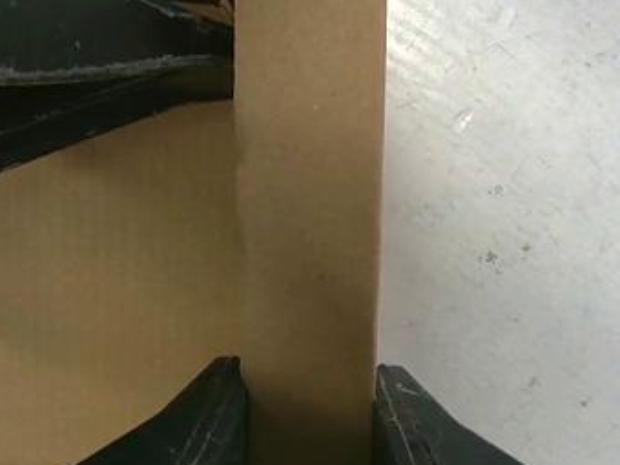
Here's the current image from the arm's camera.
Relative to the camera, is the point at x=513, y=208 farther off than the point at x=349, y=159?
Yes
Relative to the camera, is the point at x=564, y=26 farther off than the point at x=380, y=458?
Yes
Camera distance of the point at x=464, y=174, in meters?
0.194 m, roughly.
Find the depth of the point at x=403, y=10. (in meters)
0.188 m.
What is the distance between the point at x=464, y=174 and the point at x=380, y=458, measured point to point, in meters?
I'd say 0.105 m.
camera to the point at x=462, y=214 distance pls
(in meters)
It's 0.196 m away.
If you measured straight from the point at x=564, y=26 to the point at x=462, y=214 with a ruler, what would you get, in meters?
Straight line: 0.055 m.
